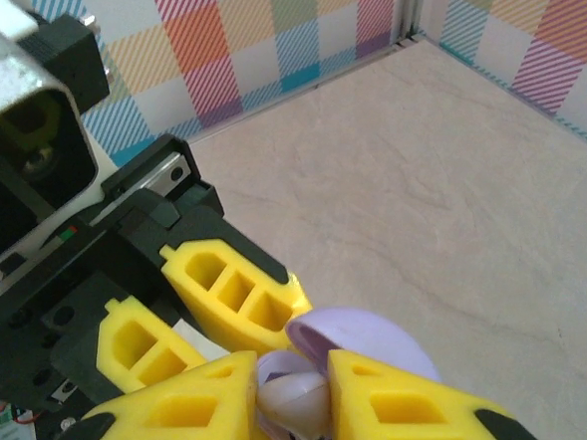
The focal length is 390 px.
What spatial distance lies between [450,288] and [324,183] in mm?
222

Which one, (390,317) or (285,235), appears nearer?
(390,317)

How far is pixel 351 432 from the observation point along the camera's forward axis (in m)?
0.06

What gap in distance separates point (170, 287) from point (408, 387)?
8.7cm

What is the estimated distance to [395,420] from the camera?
0.07 meters

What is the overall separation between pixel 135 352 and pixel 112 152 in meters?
0.64

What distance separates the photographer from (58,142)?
0.08 meters

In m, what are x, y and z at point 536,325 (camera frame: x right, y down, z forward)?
(0.267, 0.116, 0.430)

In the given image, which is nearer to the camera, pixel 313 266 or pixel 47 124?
pixel 47 124

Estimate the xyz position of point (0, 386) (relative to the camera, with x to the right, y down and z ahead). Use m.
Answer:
(-0.087, 0.049, 0.113)

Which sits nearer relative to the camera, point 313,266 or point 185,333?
point 185,333

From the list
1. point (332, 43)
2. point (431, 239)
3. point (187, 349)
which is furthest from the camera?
point (332, 43)

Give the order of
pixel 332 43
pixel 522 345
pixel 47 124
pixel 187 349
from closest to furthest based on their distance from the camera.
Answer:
1. pixel 47 124
2. pixel 187 349
3. pixel 522 345
4. pixel 332 43

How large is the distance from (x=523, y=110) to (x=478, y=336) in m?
0.39

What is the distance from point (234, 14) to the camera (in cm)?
61.2

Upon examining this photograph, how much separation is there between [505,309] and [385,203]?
0.20 metres

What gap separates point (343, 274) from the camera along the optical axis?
487mm

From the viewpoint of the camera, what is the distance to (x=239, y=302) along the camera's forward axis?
0.12m

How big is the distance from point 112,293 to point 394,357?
0.08 metres

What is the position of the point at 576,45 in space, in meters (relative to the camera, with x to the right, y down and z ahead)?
(0.392, -0.243, 0.548)

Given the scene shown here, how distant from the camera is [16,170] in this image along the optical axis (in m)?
0.08

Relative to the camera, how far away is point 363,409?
63 mm

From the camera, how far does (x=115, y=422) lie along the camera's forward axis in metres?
0.06
